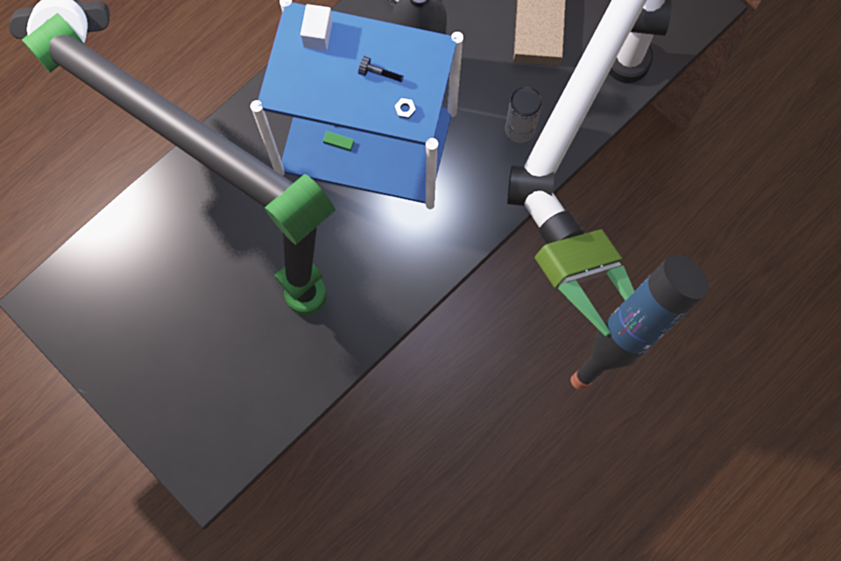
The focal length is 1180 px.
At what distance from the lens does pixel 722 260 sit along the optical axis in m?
2.681

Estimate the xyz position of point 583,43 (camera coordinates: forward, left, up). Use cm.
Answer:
(211.7, -29.2, 42.7)

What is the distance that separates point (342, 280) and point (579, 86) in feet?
1.701

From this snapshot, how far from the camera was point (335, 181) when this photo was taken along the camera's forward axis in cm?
203.9

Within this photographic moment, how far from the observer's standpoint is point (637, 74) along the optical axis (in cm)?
206.6

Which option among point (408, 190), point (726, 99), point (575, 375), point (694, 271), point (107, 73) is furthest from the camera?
point (726, 99)

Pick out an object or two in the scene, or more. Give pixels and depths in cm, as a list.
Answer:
- block (316,27): 174.2 cm
- bolt (377,70): 175.5 cm

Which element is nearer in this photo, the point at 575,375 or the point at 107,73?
the point at 107,73

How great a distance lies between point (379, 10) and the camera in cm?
213.2

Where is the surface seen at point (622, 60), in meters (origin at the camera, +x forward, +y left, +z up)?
(2.060, -0.354, 0.384)

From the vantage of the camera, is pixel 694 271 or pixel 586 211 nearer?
pixel 694 271

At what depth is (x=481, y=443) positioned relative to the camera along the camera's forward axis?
258.2cm

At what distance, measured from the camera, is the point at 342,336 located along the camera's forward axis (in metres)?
1.989

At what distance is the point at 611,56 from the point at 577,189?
2.950 feet

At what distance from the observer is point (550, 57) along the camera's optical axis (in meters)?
2.076

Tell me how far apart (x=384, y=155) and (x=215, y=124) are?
0.307 m

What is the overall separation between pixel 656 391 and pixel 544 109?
81.7 centimetres

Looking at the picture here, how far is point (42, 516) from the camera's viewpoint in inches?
100.16
